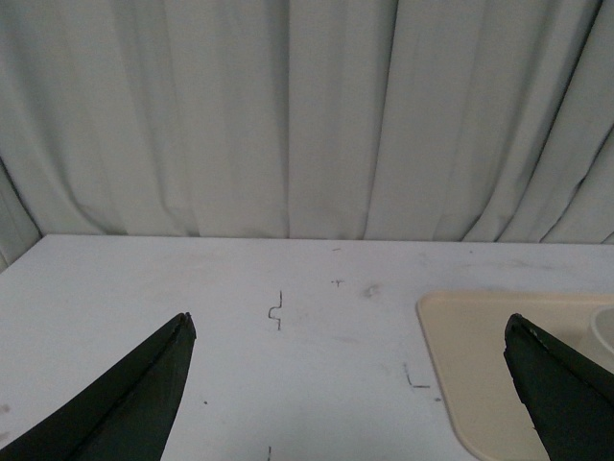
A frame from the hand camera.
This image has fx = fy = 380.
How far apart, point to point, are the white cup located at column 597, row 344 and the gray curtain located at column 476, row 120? They're about 29.2 cm apart.
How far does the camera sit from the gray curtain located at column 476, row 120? The camera is 48.8 cm from the gray curtain located at column 476, row 120.
